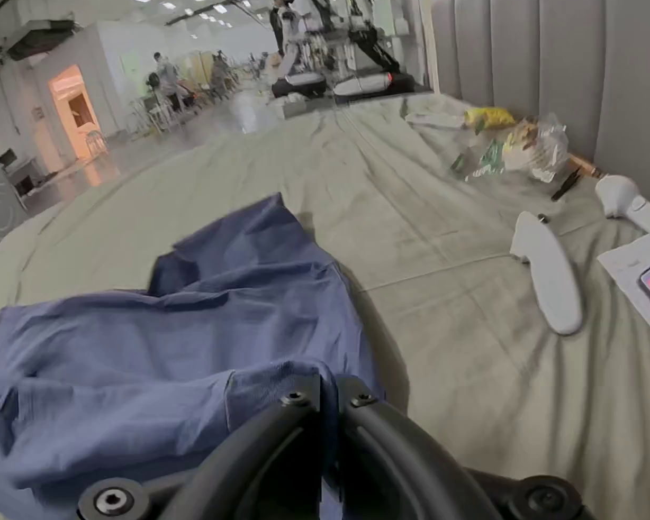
Query: I need to know: is the spot at pixel 456,366 nearer the camera than the spot at pixel 481,228 is? Write 1 for yes and 0 for no.
Result: 1
Query: Less than 100cm between the lens and the spot at pixel 93,240? Write 1 for yes and 0 for no.
Result: 1
Query: Report the depth value at the spot at pixel 71,290. I need it in centimeters. Use a full sentence.
Result: The camera is separated from the spot at pixel 71,290 by 37.6cm.
Query: If you stretched a string from the spot at pixel 481,228 straight to the spot at pixel 93,240, how long would it be in centimeters? Use a full sentence.
Result: The direct distance between the spot at pixel 481,228 and the spot at pixel 93,240 works out to 67.4cm.
Query: What's the camera depth reading for the spot at pixel 346,194 in centimeters? Use a full sentence.
Result: In this image, the depth of the spot at pixel 346,194 is roughly 42.1cm.
